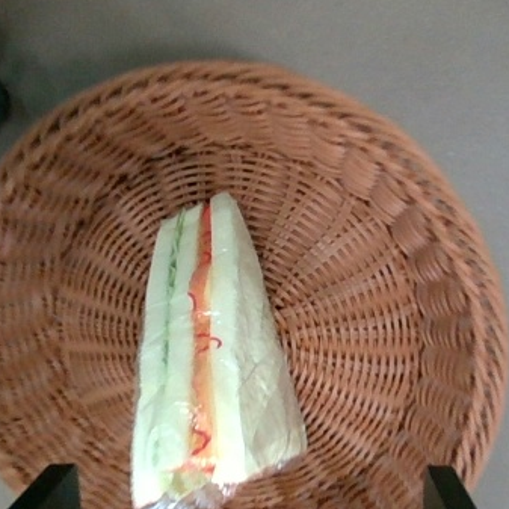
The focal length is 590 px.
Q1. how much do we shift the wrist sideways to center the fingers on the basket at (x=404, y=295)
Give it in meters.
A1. 0.071 m right

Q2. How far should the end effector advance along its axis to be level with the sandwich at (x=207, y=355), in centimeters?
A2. Approximately 9.9 cm

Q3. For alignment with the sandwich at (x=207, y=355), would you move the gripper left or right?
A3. Left

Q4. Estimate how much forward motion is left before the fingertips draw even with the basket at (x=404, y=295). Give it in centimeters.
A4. Approximately 17.1 cm

